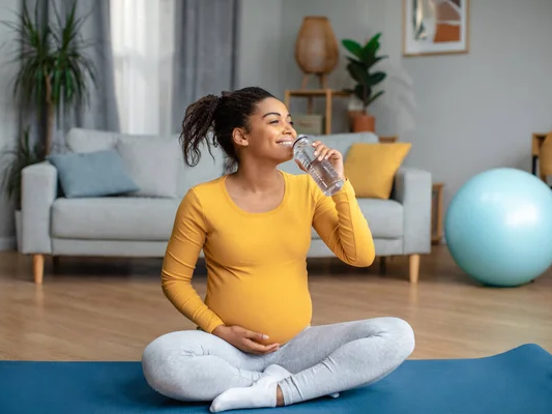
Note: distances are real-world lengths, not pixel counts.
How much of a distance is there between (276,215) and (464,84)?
3939 mm

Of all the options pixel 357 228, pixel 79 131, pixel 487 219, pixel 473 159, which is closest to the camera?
pixel 357 228

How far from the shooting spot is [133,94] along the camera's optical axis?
5.90 m

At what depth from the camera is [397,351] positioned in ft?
6.65

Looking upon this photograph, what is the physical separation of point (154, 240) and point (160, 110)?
2127 millimetres

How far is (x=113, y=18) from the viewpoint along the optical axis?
226 inches

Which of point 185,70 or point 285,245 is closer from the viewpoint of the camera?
point 285,245

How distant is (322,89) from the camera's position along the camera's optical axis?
5.99 meters

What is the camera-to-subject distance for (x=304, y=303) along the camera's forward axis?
85.3 inches

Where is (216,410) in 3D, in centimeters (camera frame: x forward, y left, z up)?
(197, 14, -48)

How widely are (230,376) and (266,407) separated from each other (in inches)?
4.5

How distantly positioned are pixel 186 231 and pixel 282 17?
15.8 ft

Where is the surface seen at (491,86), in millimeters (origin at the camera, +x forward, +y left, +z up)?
(5621, -1439, 806)

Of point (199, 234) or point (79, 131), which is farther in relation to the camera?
point (79, 131)

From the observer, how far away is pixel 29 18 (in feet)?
17.1

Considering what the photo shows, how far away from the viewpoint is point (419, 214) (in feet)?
13.9

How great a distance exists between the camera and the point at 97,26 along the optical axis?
5.54 m

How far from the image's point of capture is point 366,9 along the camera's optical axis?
20.2ft

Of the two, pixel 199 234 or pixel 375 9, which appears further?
pixel 375 9

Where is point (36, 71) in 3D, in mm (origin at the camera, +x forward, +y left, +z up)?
(5055, 1442, 815)

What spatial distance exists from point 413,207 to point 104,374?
2269mm

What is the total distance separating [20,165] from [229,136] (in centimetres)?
329

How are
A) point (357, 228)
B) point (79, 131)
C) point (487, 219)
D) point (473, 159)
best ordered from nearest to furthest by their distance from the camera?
point (357, 228) < point (487, 219) < point (79, 131) < point (473, 159)
